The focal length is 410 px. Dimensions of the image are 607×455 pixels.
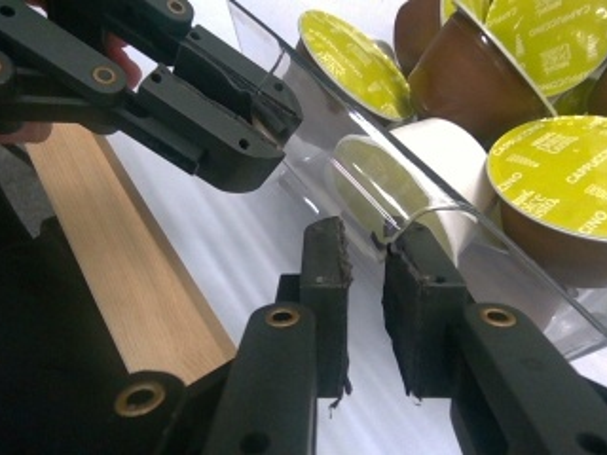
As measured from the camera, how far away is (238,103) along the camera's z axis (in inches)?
4.73

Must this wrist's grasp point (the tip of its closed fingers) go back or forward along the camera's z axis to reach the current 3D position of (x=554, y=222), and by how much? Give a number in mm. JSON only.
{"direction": "back", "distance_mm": 20}

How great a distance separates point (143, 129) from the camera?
10.5 cm

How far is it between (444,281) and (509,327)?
0.01 meters

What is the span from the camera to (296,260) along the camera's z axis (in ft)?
0.63

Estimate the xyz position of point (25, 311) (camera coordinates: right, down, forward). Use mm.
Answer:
(-144, 44, 221)

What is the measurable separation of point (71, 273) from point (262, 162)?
17.1cm

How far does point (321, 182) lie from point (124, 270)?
147mm

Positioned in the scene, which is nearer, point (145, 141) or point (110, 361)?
point (145, 141)

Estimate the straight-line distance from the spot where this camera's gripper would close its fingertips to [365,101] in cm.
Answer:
5.3

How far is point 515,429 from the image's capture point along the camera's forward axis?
0.160 feet

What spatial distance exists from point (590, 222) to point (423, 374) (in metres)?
0.05

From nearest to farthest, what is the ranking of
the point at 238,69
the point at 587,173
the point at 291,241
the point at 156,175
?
the point at 587,173
the point at 238,69
the point at 291,241
the point at 156,175

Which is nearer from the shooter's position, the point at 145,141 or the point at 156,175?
the point at 145,141

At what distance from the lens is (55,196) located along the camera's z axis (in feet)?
0.82

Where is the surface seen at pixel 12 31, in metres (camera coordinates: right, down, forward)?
(-0.063, -0.043, 0.093)

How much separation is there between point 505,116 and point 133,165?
19.0cm

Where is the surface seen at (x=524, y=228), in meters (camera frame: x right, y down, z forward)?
(0.051, 0.000, 0.092)

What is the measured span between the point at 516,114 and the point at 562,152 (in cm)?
2.0

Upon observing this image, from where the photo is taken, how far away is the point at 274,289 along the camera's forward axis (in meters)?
0.19

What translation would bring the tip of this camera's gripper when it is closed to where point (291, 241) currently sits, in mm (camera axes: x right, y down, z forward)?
(-21, -2, 86)

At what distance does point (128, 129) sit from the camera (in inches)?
4.19

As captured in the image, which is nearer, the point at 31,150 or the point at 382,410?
the point at 382,410

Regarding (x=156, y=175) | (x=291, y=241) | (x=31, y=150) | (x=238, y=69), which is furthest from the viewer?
(x=31, y=150)

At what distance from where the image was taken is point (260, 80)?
0.12 metres

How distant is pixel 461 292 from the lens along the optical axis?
6.9cm

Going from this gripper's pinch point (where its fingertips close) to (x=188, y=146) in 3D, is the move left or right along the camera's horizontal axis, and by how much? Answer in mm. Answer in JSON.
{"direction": "left", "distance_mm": 45}
